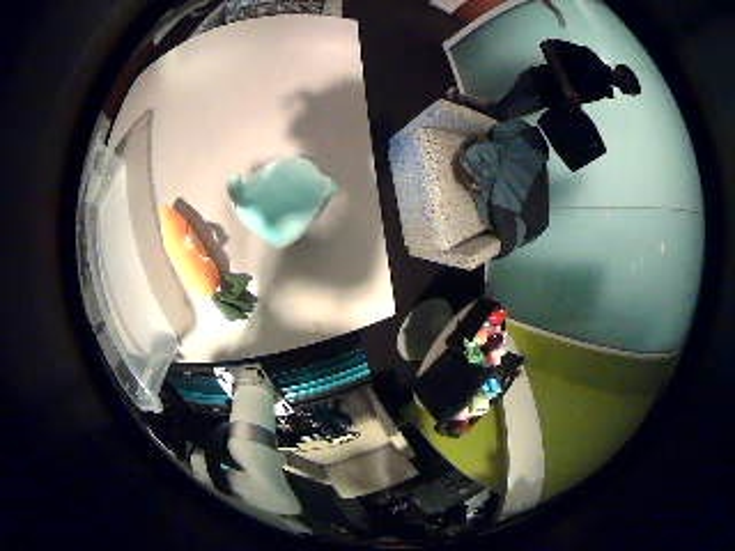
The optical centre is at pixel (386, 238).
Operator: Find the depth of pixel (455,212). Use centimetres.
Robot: 88.6 centimetres
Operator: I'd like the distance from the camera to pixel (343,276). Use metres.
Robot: 0.302 metres
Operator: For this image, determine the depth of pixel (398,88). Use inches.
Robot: 49.0 inches
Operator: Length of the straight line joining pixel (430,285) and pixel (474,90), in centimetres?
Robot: 227.1 centimetres
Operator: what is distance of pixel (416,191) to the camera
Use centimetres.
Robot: 93.0 centimetres
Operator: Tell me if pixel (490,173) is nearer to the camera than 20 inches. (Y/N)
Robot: N
